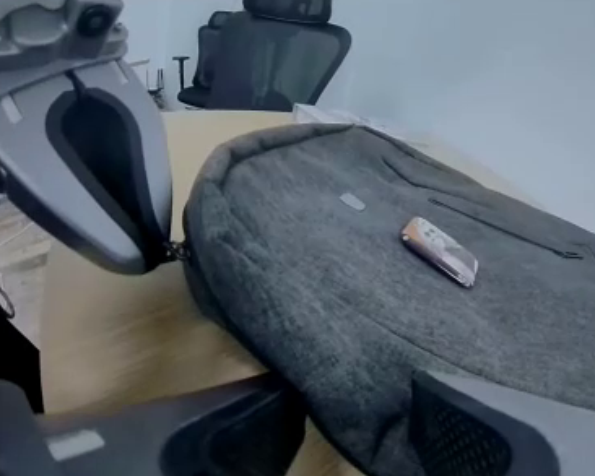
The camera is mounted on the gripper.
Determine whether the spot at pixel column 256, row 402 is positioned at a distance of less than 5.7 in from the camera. yep
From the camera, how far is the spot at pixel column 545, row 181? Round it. ~19 in
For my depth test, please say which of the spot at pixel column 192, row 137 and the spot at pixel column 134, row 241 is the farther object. the spot at pixel column 192, row 137
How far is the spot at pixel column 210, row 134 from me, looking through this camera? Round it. ~15 in
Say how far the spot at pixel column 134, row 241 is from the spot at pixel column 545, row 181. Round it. ~35 in
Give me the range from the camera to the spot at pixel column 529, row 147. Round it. ~20 in
